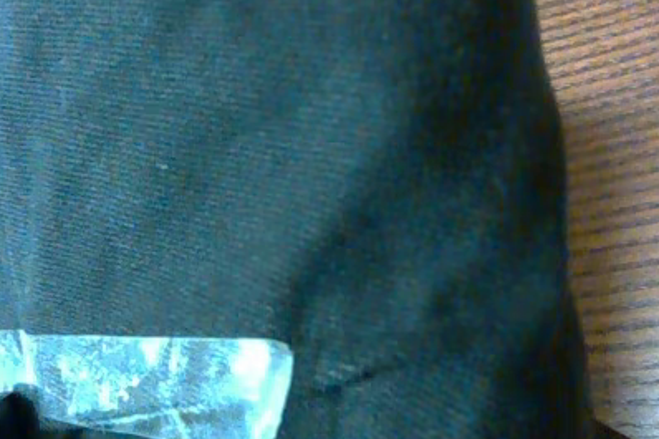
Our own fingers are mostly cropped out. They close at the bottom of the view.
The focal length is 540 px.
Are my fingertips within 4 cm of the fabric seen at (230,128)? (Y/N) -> N.
